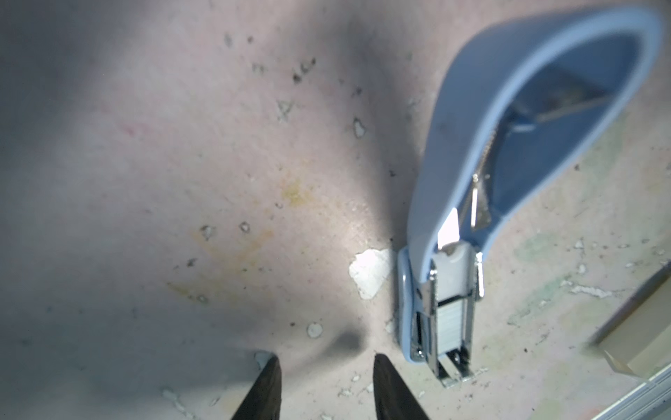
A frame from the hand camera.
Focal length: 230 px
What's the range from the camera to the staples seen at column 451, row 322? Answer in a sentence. The distance between the camera and the staples seen at column 451, row 322 comes out to 8.4 centimetres.
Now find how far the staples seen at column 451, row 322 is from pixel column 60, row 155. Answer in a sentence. The distance separating pixel column 60, row 155 and the staples seen at column 451, row 322 is roughly 12.2 centimetres.
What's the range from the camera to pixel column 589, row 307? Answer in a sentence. In camera coordinates, pixel column 589, row 307 has a depth of 12.7 centimetres.
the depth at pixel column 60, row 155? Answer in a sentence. The camera sees pixel column 60, row 155 at a depth of 5.7 centimetres.
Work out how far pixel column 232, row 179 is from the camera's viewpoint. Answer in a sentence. Pixel column 232, row 179 has a depth from the camera of 6.7 centimetres.
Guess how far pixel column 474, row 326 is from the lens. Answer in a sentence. Seen from the camera, pixel column 474, row 326 lies at a depth of 11.3 centimetres.
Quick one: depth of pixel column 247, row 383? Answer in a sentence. As far as I can tell, pixel column 247, row 383 is 9.7 centimetres from the camera.
